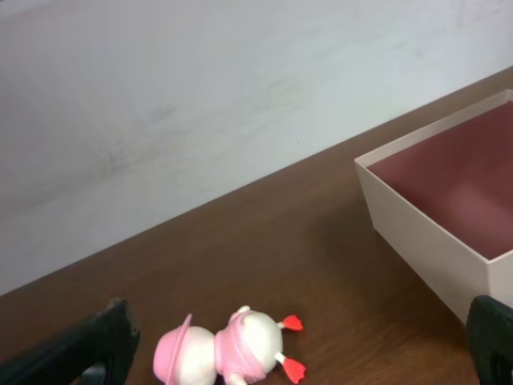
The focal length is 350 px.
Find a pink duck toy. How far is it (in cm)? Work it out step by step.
Location: (237, 354)
Edge pixels: (157, 345), (281, 345)
Apparent size = 281 - 157 = 124 px
Actual size ~ 10.2 cm
Distance from the camera = focal length * actual size / apparent size = 350 * 10.2 / 124 = 28.8 cm
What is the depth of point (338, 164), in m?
0.58
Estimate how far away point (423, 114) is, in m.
0.64
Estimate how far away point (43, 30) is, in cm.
46.9
